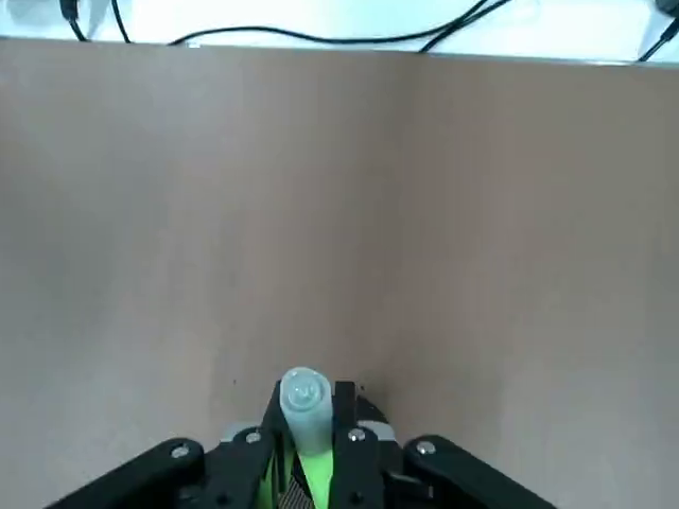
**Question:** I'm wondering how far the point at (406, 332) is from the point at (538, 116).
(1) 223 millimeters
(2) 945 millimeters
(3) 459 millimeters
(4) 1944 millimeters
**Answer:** 1

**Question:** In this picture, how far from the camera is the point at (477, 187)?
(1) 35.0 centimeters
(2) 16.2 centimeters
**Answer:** 1

